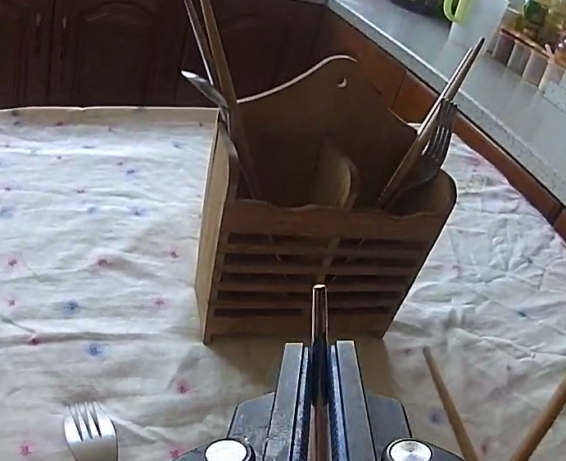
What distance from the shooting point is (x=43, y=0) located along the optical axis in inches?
41.32

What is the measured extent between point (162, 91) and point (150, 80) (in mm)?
48

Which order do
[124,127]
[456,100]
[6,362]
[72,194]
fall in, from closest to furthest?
[6,362], [72,194], [124,127], [456,100]

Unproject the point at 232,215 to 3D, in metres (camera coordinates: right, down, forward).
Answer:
(-0.028, -0.008, 0.275)

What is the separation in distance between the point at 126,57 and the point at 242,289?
1099 mm

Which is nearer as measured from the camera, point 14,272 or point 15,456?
point 15,456

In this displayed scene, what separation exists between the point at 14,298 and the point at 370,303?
0.828 ft

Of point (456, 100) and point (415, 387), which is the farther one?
point (456, 100)

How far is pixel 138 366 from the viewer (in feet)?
1.001

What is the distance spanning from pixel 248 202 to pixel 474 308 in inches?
10.23

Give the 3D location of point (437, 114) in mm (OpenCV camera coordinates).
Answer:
(104, -78, 323)

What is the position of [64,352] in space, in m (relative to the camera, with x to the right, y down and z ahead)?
(-0.141, 0.077, 0.296)

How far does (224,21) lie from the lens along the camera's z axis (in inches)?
48.60

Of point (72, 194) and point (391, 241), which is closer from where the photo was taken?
point (391, 241)

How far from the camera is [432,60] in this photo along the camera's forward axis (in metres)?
0.934

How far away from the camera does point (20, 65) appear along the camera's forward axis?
1131 millimetres

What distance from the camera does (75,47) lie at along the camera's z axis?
3.800 ft

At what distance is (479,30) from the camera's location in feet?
3.660

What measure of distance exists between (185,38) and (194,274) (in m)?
1.017

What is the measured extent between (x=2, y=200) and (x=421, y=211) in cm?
34.3

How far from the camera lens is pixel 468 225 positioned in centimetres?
54.7

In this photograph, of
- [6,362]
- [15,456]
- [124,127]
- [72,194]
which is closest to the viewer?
[15,456]

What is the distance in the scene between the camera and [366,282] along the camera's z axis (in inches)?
13.23
